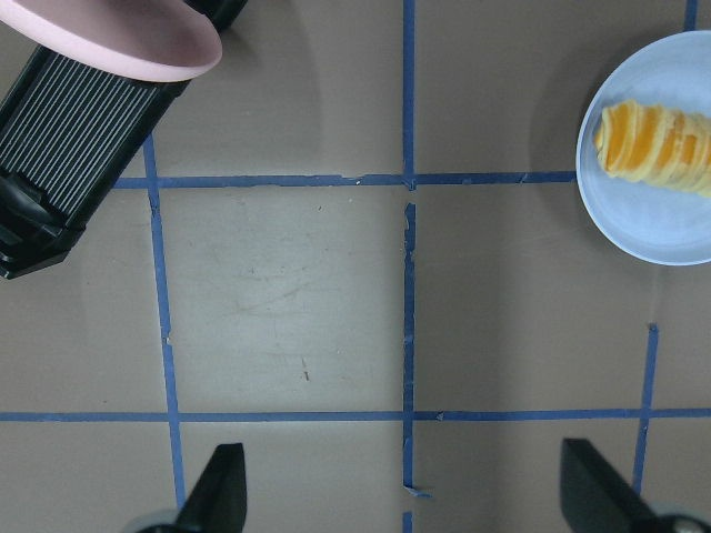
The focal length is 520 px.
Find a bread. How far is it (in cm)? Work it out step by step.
Pixel: (661, 144)
Endpoints: (648, 184), (665, 107)
Span in the image = sqrt((665 - 648)^2 + (184 - 107)^2) = 79 px
Real span: about 6.7 cm
Distance = focal length * real span / span in the image = 520 * 6.7 / 79 = 44.1 cm
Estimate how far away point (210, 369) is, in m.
0.531
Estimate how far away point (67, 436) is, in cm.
55.4
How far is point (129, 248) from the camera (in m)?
0.501
